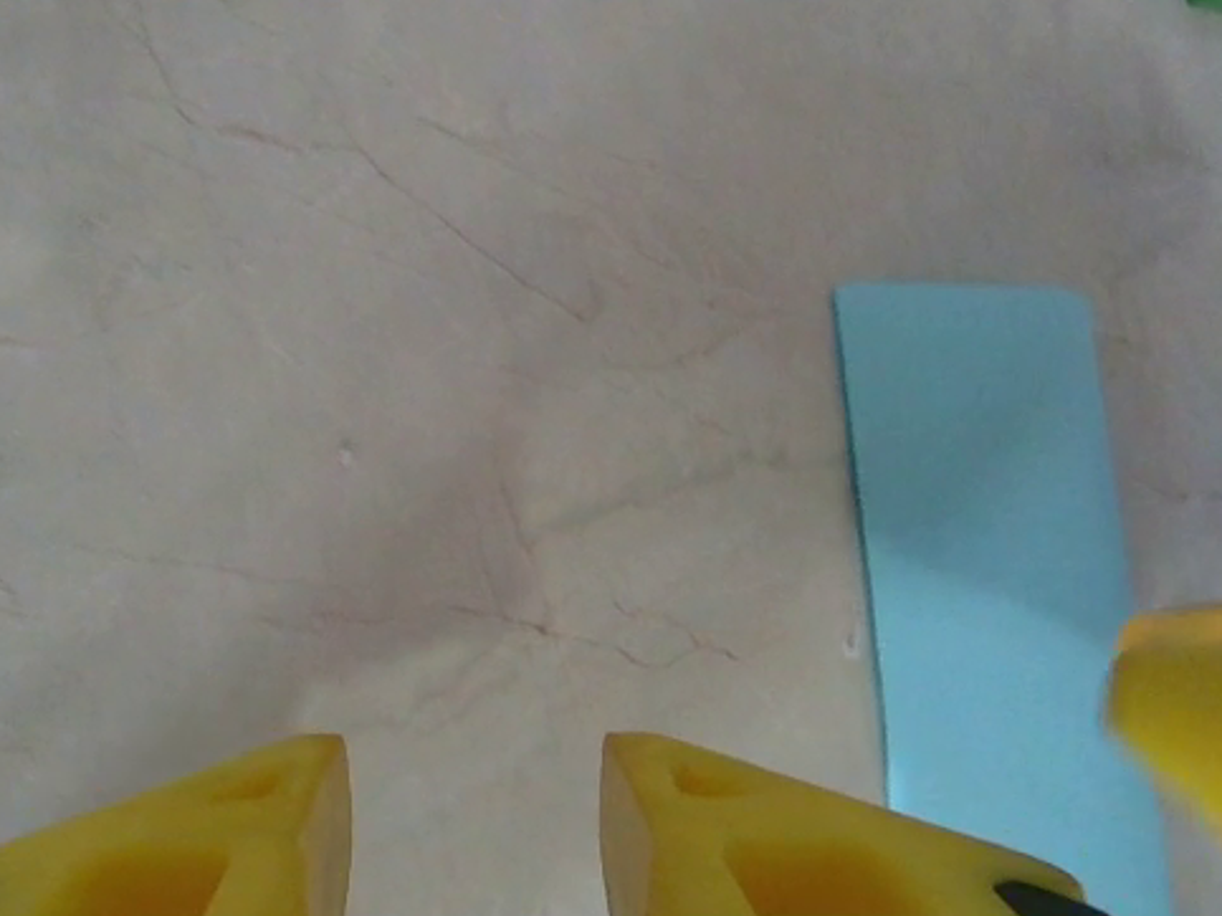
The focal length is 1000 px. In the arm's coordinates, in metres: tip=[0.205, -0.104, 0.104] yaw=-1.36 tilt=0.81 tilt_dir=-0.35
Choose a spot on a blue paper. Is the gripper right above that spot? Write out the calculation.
Blue paper: pixel (1000, 603)
Where the gripper would land: (217, 715)
Offset right in the picture ≈ 0.207 m
Offset up in the picture ≈ 0.018 m
Picture right, in the arm's axes = (cos(yaw), sin(yaw)) = (cos(-1.36), sin(-1.36)) = (0.209, -0.978)
Picture up, in the arm's axes = (-sin(yaw), cos(yaw)) = (0.978, 0.209)
Move = offset right × picture right + offset up × picture up = 0.207 × (0.209, -0.978) + 0.018 × (0.978, 0.209) = (0.061, -0.199) m
Goal = tip + move = (0.205, -0.104) + (0.061, -0.199) = (0.266, -0.303) m
Distance to move = √(0.061² + (-0.199)²) = 0.208 m
Lined up (within 0.02 m)? 0.208 ≥ 0.02, so no
